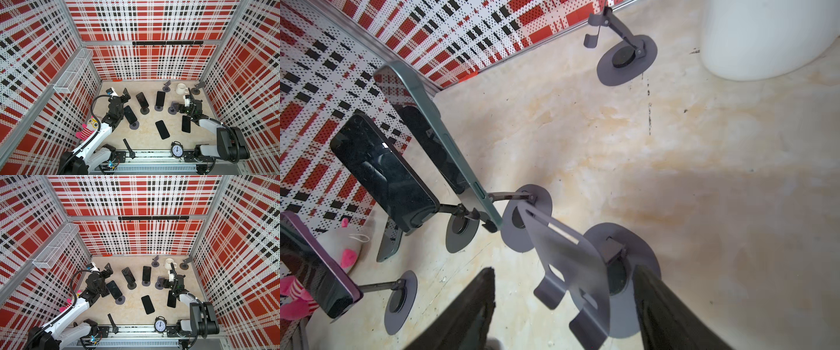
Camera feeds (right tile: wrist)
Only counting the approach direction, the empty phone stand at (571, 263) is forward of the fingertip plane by 14 mm.
